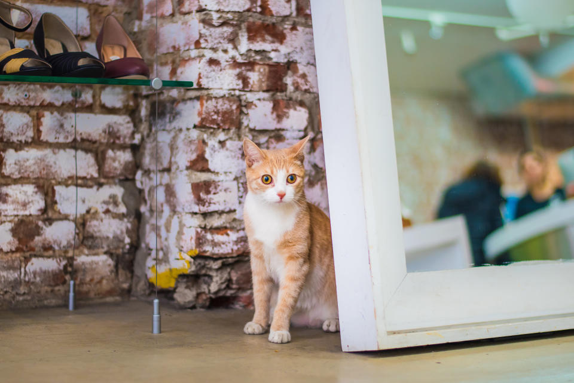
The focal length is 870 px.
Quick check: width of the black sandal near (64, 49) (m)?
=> 0.06 m
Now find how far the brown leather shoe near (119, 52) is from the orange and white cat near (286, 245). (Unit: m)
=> 0.48 m
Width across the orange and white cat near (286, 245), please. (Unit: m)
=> 0.13 m
